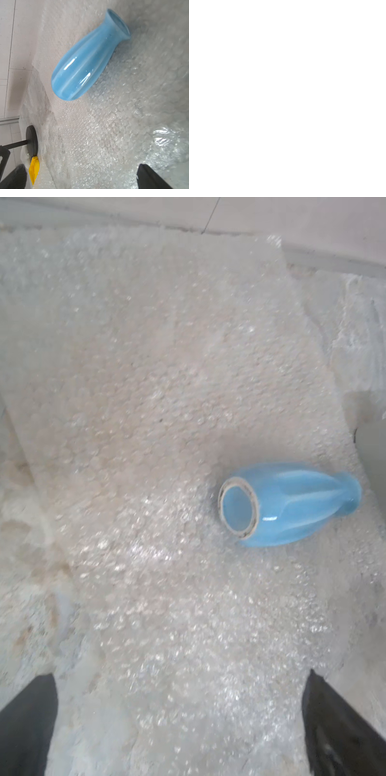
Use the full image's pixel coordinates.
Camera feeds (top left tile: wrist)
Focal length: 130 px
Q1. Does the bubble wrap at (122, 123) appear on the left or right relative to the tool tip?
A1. Right.

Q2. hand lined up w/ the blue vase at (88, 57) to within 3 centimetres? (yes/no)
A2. No.

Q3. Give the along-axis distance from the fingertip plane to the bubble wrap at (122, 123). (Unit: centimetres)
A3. Approximately 7.9 centimetres.

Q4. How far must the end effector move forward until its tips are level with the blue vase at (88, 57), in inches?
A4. Approximately 3.5 inches.

